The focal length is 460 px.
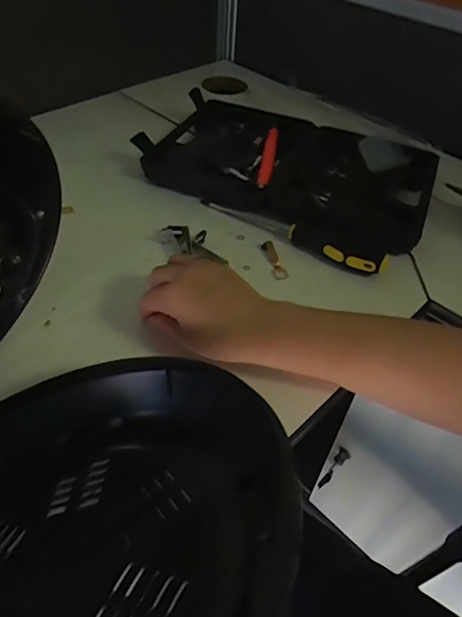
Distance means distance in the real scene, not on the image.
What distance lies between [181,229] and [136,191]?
0.109 m

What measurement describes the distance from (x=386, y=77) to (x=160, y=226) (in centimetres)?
36.4

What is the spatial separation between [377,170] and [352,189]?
8.7 centimetres

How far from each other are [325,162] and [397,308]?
0.777ft

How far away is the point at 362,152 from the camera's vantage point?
612 millimetres

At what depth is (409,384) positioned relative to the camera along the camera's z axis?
333mm

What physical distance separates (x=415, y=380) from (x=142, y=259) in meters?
0.286

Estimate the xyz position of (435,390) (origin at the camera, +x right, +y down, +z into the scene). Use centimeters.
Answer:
(14.7, 5.9, 32.9)

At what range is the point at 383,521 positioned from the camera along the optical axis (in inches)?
29.50

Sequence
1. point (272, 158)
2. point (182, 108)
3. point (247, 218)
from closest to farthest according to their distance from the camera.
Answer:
point (247, 218) → point (272, 158) → point (182, 108)

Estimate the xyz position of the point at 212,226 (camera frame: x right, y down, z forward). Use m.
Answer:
(-0.020, -0.091, 0.510)

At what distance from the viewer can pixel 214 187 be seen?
0.558 meters

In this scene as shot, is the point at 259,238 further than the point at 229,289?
Yes

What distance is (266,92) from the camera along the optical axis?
29.98 inches

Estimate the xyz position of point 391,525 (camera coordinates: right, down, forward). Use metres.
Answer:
(0.261, 0.353, 0.744)

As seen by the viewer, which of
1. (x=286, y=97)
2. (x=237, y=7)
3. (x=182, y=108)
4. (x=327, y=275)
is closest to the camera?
(x=327, y=275)

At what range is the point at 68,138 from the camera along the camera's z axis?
0.640 metres

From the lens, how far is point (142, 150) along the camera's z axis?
0.558 meters

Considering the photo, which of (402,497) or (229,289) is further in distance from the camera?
(402,497)

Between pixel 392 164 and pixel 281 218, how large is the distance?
19.1 cm

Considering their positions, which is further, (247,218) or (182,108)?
(182,108)

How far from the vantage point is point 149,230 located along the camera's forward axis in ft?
1.686

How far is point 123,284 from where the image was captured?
0.439m
